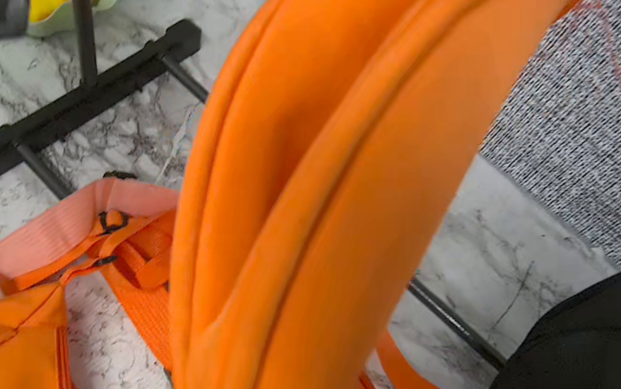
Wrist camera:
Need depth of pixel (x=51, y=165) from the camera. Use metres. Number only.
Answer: 0.430
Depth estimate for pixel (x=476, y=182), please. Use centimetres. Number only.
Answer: 61.9
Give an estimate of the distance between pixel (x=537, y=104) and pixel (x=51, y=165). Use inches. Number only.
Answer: 21.0
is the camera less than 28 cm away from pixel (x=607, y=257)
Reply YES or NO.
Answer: NO
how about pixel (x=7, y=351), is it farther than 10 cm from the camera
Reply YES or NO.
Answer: YES
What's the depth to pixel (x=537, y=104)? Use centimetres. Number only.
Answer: 61.0
